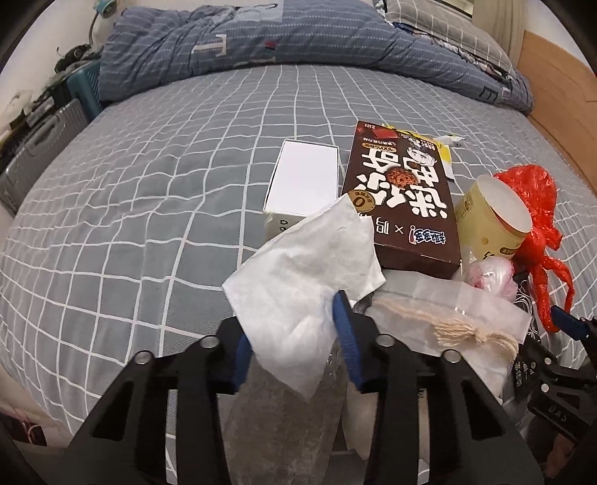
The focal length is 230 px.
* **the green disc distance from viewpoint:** not in the image
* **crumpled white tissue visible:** yes
